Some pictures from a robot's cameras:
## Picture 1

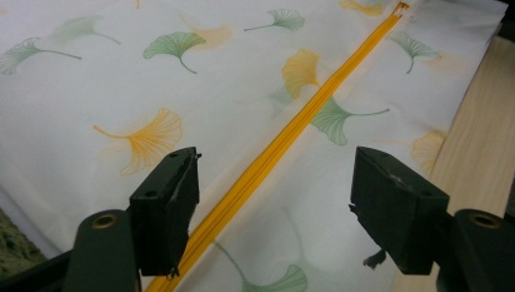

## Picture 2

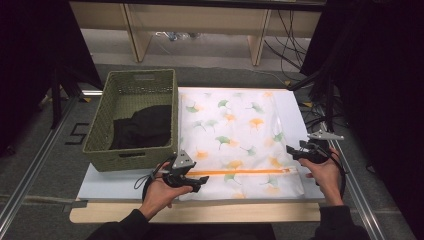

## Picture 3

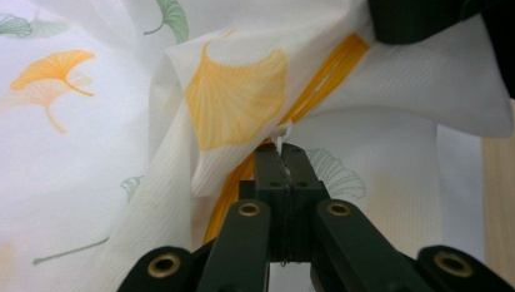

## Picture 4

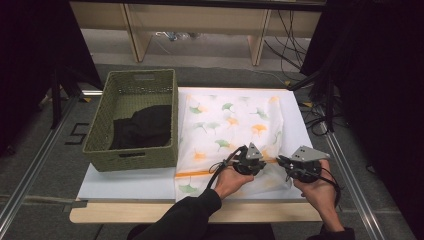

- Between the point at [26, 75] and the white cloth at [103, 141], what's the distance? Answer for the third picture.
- In the real scene, the point at [26, 75] and the white cloth at [103, 141] are separated by 90 mm, point to point.
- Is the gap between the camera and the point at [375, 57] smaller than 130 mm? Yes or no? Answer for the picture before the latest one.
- Yes
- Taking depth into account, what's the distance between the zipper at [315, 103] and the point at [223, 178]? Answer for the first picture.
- The 3D distance between the zipper at [315, 103] and the point at [223, 178] comes to 96 mm.
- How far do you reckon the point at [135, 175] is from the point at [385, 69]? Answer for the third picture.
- The real-world distance between the point at [135, 175] and the point at [385, 69] is approximately 127 mm.
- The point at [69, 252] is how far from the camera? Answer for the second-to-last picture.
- The distance from the camera to the point at [69, 252] is 116 mm.
